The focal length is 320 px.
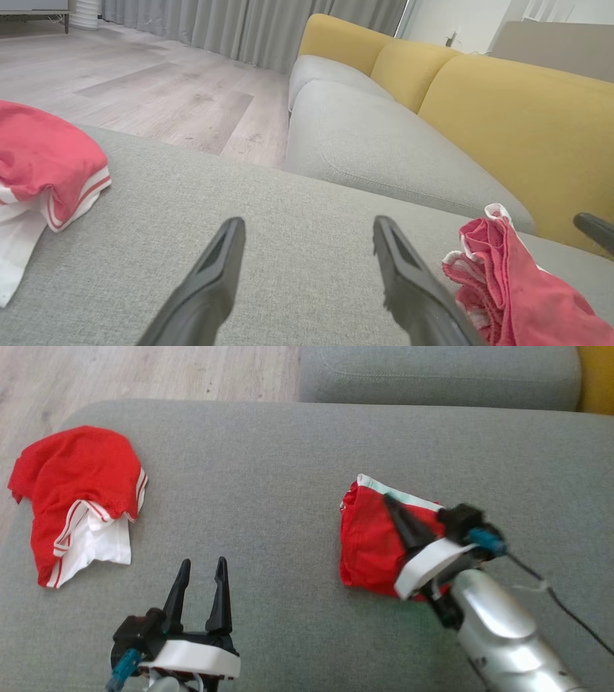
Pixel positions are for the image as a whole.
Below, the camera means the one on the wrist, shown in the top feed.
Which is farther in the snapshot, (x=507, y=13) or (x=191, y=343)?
(x=507, y=13)

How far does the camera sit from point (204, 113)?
1743 mm

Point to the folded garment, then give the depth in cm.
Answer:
(539, 332), 20.6 cm

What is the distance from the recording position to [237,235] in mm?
96

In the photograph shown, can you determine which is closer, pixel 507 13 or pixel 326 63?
pixel 507 13

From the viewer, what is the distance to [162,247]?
0.251 m

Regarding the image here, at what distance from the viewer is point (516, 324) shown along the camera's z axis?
203mm

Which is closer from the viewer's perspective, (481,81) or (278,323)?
(278,323)

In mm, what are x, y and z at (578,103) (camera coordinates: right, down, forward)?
(674, -173, 794)

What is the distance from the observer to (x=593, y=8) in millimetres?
1511

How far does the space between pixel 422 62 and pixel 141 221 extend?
5.942 ft

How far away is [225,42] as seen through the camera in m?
3.555

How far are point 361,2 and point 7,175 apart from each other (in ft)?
12.330

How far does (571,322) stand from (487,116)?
1.031 metres

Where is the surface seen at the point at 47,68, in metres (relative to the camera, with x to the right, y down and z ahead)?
(-1.341, -0.544, 1.667)

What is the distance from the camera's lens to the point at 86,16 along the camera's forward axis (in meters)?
2.705

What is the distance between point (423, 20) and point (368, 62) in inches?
25.12

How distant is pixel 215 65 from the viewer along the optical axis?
9.747 ft
